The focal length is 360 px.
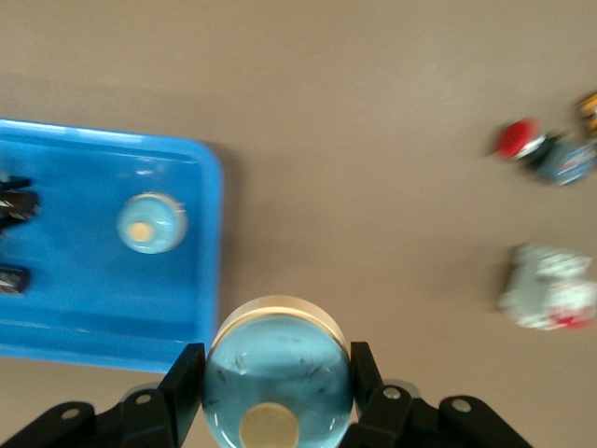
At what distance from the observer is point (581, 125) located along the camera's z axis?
1.172 ft

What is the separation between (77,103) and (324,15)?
0.26 meters

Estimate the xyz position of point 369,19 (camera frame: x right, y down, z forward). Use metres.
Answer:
(0.066, -0.196, 0.340)

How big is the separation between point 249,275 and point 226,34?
25.1 cm

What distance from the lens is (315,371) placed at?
0.13m

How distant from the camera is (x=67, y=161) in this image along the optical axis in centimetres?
37.9

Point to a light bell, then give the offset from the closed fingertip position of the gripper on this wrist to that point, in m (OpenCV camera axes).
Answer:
[277,377], offset (0.003, -0.006, -0.036)

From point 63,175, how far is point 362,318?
36.6 centimetres

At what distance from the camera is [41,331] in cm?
42.6

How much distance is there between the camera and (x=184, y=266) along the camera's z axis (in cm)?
40.7

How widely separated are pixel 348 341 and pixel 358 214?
0.15 meters

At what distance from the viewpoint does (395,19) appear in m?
0.34

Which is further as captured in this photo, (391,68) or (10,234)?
(10,234)

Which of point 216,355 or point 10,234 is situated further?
point 10,234

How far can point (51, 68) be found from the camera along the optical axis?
0.36 m

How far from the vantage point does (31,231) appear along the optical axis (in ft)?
1.31

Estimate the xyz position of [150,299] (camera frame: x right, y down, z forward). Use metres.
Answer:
(-0.175, 0.086, 0.419)
